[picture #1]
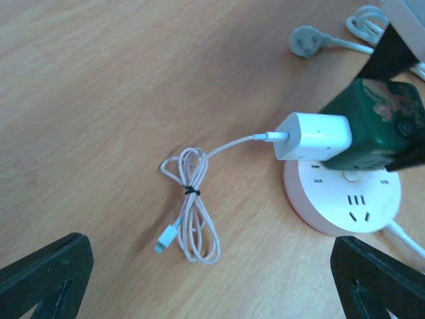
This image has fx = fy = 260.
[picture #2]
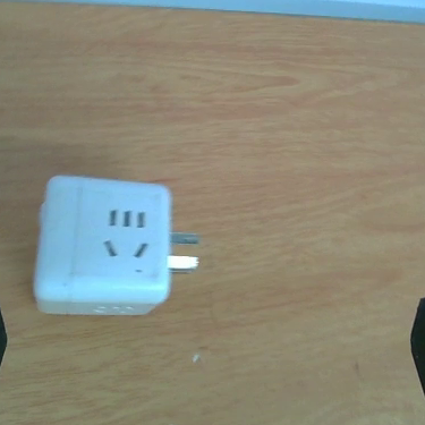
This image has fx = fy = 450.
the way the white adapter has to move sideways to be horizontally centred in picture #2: right.
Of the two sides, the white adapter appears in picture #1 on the right.
